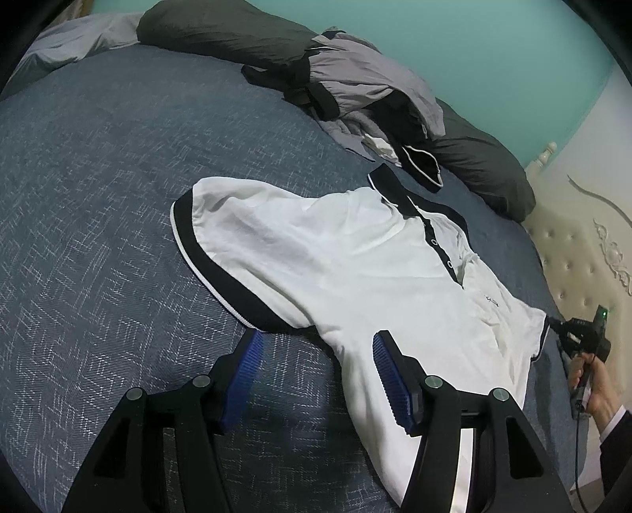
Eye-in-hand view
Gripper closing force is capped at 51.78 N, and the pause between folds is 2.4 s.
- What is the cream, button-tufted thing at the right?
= It looks like a padded headboard.
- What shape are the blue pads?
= Roughly rectangular, with slanted ends
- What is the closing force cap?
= 51.78 N
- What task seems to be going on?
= Someone seems to be using hand-held grippers to spread out or fold a garment on a bed.
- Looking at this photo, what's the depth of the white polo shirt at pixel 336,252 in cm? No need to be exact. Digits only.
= 21
